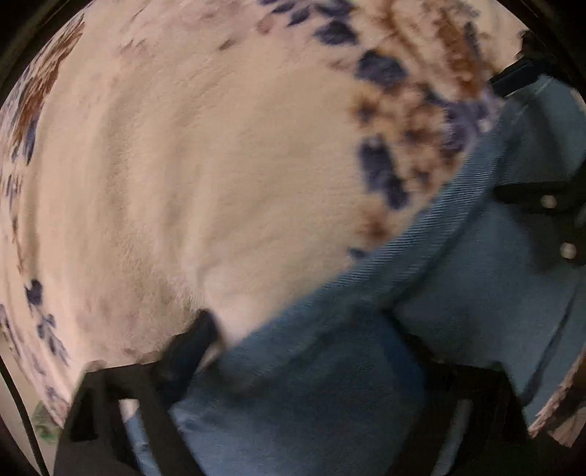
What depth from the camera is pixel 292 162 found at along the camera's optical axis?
0.415 feet

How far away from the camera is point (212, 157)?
5.32 inches

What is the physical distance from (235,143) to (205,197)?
39mm

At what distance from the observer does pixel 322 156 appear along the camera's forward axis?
0.125m

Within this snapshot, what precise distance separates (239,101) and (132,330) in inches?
7.82

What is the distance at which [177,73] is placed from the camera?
13.1 centimetres

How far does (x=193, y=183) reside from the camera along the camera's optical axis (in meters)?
0.136

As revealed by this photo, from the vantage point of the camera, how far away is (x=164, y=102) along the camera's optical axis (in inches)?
5.23

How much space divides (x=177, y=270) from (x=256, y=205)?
0.226 feet

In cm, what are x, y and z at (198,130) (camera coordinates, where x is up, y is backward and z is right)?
(7.6, -13.5, -6.6)

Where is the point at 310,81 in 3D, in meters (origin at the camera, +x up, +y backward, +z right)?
(0.108, -0.127, 0.011)

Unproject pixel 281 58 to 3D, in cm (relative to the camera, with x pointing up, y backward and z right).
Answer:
(13.4, -12.8, -0.9)

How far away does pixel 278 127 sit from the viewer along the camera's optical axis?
0.129m

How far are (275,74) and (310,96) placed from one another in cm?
3.4

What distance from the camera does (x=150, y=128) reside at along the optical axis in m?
0.135

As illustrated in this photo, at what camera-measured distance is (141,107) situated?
0.134 m

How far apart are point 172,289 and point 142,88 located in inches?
7.07

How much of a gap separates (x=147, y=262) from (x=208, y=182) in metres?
0.074
